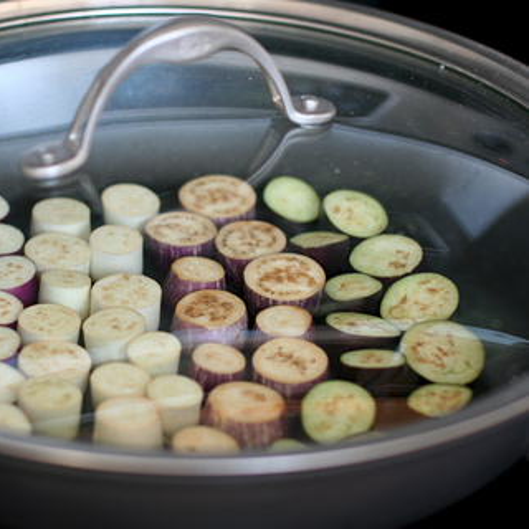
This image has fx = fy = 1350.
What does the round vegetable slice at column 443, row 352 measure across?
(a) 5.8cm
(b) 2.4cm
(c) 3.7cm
c
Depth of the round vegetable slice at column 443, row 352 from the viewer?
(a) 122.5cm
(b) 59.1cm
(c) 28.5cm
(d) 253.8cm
b
